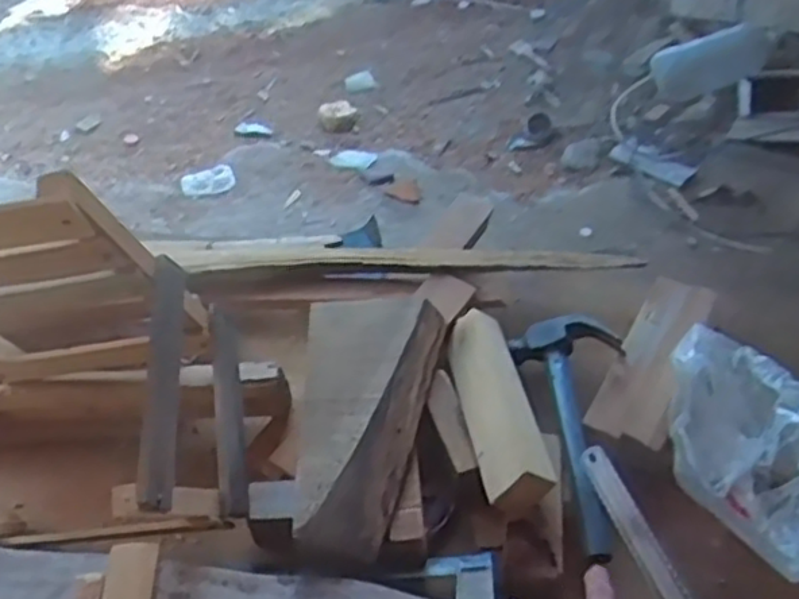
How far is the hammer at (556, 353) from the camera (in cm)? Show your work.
Edges: (526, 331), (611, 558)
True size parallel to the image plane ≈ 21.2 cm
Apparent size = √((611 - 526)² + (558 - 331)²) = 242 px
Focal length ≈ 820 px
Distance from the camera = focal length · true size / apparent size = 820 · 21.2 / 242 = 71.8 cm
